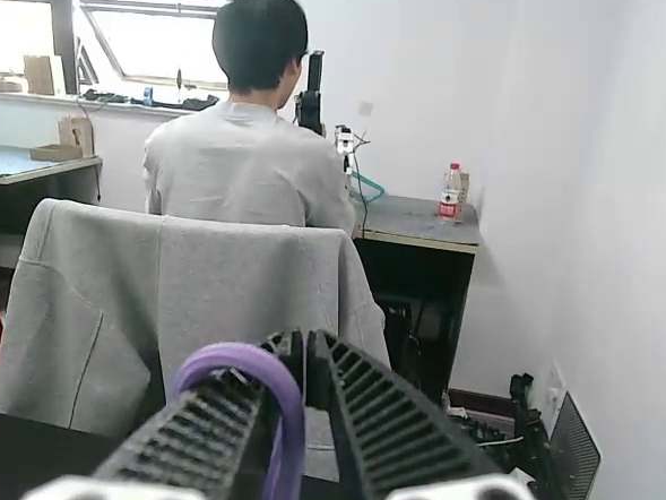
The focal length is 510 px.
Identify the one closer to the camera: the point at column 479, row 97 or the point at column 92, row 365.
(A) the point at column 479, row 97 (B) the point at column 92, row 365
B
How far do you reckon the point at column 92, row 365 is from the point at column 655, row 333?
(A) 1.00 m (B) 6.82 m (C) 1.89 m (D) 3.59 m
A
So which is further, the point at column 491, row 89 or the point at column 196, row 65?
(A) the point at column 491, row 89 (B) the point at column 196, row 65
B
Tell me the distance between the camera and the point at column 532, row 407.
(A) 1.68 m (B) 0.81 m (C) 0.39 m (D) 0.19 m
A
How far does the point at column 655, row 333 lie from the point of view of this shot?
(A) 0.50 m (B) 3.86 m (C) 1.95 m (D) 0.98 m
D
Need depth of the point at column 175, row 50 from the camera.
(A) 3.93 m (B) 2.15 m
B
